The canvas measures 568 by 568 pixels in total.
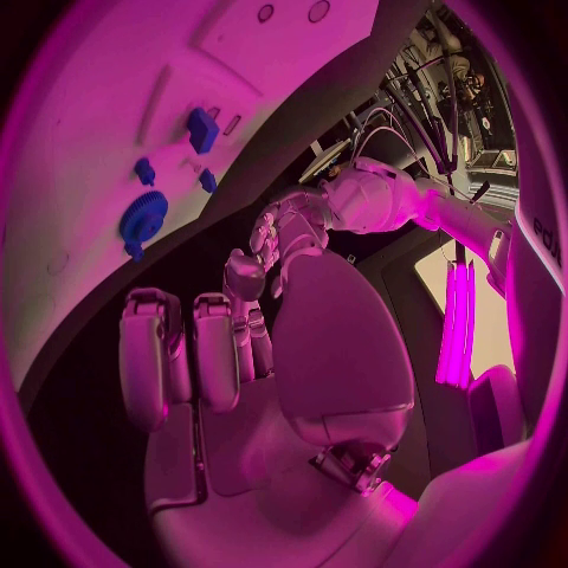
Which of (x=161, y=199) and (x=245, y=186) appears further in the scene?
(x=245, y=186)

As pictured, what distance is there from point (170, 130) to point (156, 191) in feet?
0.23

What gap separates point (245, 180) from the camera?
0.36 meters

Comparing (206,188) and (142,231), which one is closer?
(142,231)

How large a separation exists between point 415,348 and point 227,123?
6.338 feet

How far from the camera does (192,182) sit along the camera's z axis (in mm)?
182

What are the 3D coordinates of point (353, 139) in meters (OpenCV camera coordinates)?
(0.592, -0.931, 1.004)

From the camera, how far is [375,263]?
255.2 centimetres

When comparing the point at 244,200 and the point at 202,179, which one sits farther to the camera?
the point at 244,200

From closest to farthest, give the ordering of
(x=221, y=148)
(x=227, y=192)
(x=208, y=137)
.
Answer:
1. (x=208, y=137)
2. (x=221, y=148)
3. (x=227, y=192)

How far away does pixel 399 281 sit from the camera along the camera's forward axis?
1918 mm

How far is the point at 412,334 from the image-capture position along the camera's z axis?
1342 mm

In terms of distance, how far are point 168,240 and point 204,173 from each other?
16.2 cm

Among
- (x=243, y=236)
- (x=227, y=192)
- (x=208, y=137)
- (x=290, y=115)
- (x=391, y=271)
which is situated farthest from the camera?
(x=391, y=271)

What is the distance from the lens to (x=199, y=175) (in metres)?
0.18

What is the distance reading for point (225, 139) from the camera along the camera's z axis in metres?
0.15

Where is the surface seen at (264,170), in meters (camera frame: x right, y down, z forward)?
(-0.042, -0.256, 0.410)

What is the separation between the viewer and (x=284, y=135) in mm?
278

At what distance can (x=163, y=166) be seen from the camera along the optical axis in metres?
0.11

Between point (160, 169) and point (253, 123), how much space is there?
0.415 feet

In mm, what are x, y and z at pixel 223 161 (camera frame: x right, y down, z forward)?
(-83, -144, 201)

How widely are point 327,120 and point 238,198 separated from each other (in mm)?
321
